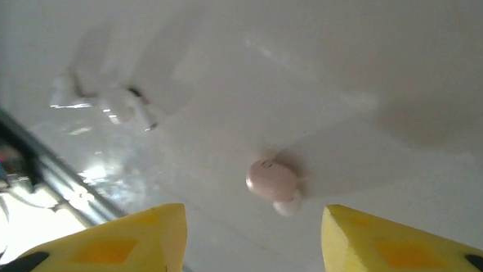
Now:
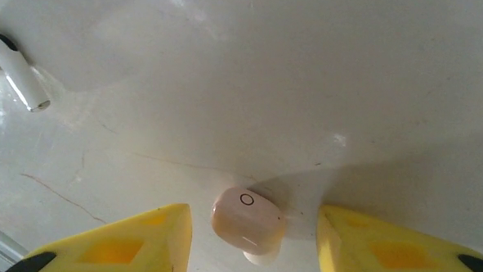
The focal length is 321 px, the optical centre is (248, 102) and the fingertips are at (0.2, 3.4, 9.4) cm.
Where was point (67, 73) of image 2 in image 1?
[164, 104]
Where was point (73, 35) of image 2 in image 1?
[163, 81]
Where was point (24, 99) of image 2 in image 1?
[144, 123]
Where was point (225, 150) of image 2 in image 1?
[250, 133]
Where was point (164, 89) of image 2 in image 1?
[210, 101]
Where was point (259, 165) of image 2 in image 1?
[270, 140]
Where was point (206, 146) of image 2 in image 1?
[239, 134]
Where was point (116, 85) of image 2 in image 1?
[188, 105]
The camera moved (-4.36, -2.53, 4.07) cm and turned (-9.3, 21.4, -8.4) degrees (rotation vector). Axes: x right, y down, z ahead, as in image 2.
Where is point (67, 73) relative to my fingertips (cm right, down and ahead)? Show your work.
Same point in image 1: (164, 104)
Lens distortion: small
Corrected for the turn = (164, 104) rotated by (9.3, -21.4, 8.4) degrees = (17, 21)
Shift in y = 21 − 73 = -52 px
Pixels from centre = 21 − 102 = -81 px
Depth = (focal length × move down − pixels from centre × move ahead) / shift = (321 × (-2.53) − (-81) × 4.07) / (-52) = (-812.13 − (-329.67)) / (-52) = -482.46 / (-52) = 9.3 cm
Right of the camera = (x − centre x) × depth / focal length = (67 − 248) × 9.3 / 321 = -5.2 cm
Down from the camera = (y − centre y) × depth / focal length = (73 − 102) × 9.3 / 321 = -0.8 cm
Offset = (right, down, depth) − fingertips = (-5.2, -0.8, 9.3) − (0.2, 3.4, 9.4) = (-5.4, -4.2, -0.1) cm
Would the fingertips close on that exact spot? no
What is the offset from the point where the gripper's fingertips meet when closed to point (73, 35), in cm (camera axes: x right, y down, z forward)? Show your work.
Same point in image 1: (163, 81)
Lens distortion: small
Corrected for the turn = (163, 81) rotated by (9.3, -21.4, 8.4) degrees = (17, -8)
Shift in x = 17 − 73 = -56 px
Pixels from centre = 17 − 248 = -231 px
Depth = (focal length × move right − pixels from centre × move ahead) / shift = (321 × (-4.36) − (-231) × 4.07) / (-56) = (-1399.56 − (-940.17)) / (-56) = -459.39 / (-56) = 8.2 cm
Right of the camera = (x − centre x) × depth / focal length = (73 − 248) × 8.2 / 321 = -4.5 cm
Down from the camera = (y − centre y) × depth / focal length = (35 − 102) × 8.2 / 321 = -1.7 cm
Offset = (right, down, depth) − fingertips = (-4.5, -1.7, 8.2) − (0.2, 3.4, 9.4) = (-4.7, -5.1, -1.2) cm
Would the fingertips close on that exact spot? no
